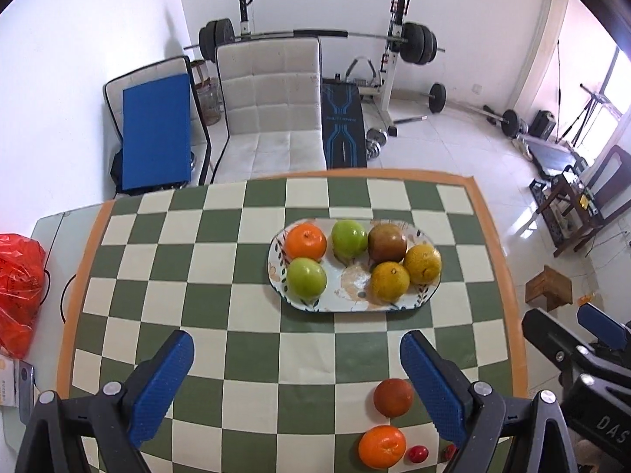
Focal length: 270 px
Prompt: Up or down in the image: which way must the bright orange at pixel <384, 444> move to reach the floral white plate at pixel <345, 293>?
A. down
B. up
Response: B

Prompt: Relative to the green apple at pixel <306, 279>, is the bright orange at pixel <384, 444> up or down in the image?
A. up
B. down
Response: B

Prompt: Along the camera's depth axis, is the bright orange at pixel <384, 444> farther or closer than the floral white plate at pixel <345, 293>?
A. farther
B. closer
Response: B

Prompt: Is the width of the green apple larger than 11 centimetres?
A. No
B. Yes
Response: A

